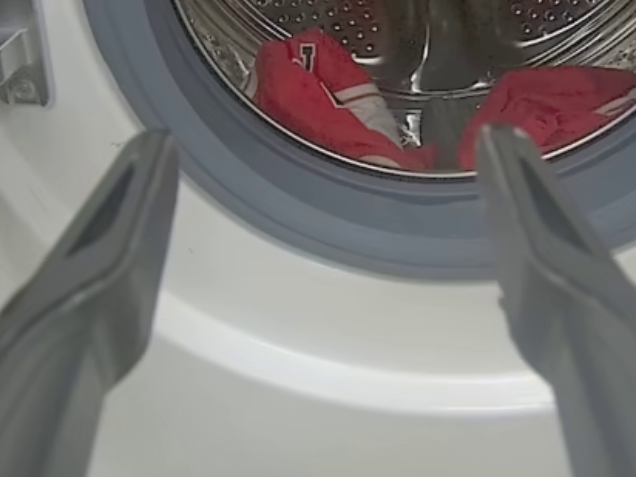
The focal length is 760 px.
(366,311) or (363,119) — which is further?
(363,119)

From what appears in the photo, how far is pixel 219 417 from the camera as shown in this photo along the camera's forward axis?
1.568ft

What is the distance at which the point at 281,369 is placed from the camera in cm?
45.7

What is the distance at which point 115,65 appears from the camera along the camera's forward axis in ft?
1.175

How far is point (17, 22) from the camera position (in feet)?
1.136

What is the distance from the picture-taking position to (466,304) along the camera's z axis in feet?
1.413

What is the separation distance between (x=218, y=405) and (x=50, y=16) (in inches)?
9.56

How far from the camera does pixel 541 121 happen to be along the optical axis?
0.527 metres

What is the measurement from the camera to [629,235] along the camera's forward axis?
1.253ft

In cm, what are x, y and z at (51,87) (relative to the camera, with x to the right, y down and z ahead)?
(-13.0, -7.3, 37.0)

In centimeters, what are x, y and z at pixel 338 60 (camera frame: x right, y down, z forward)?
(1.7, -15.1, 64.1)

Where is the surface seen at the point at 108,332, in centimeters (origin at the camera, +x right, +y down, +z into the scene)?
(-2.3, 1.0, 8.8)

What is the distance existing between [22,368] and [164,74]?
30.2 cm

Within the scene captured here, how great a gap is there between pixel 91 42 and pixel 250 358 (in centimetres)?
20.0

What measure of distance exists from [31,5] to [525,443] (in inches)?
14.05

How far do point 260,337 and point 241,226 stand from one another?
0.076 metres

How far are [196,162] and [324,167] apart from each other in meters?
0.103

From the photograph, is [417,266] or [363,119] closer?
[417,266]

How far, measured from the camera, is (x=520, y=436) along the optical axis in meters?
0.459

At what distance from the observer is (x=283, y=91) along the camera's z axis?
599mm
